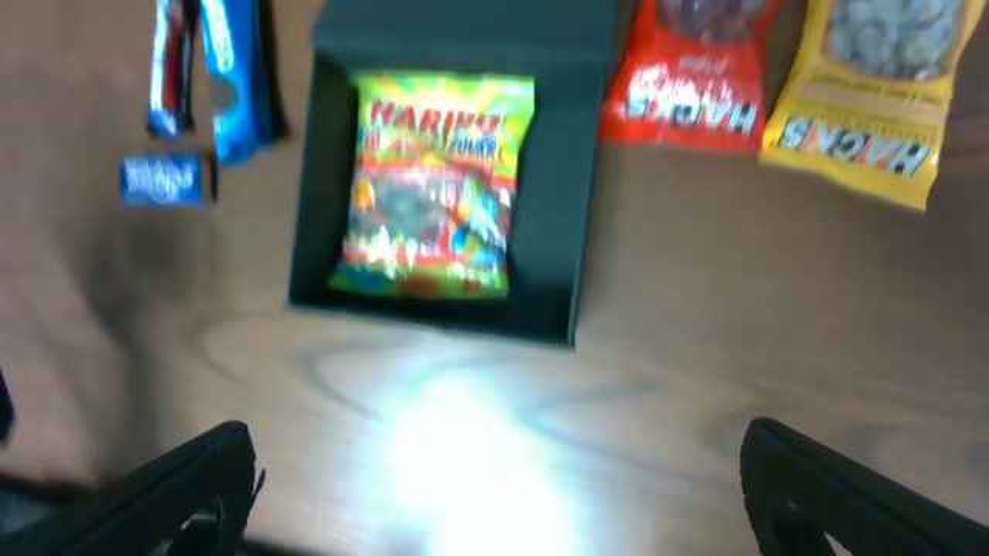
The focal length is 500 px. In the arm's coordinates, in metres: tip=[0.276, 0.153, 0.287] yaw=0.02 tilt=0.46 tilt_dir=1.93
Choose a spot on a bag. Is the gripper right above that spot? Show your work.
Bag: pixel (435, 186)
Spot straight below the gripper: (554, 323)
Error right in the image ~ -0.090 m
Error up in the image ~ 0.104 m
Image right, in the arm's axes = (cos(yaw), sin(yaw)) = (cos(0.02), sin(0.02)) = (1.000, 0.020)
Image up, in the arm's axes = (-sin(yaw), cos(yaw)) = (-0.020, 1.000)
Move = error right * image right + error up * image up = -0.090 * (1.000, 0.020) + 0.104 * (-0.020, 1.000) = (-0.092, 0.102) m
Target = tip + move = (0.276, 0.153) + (-0.092, 0.102) = (0.184, 0.255) m
Length of the move = sqrt((-0.092)**2 + 0.102**2) = 0.137 m
Lined up (within 0.02 m)? 0.137 >= 0.02, so no
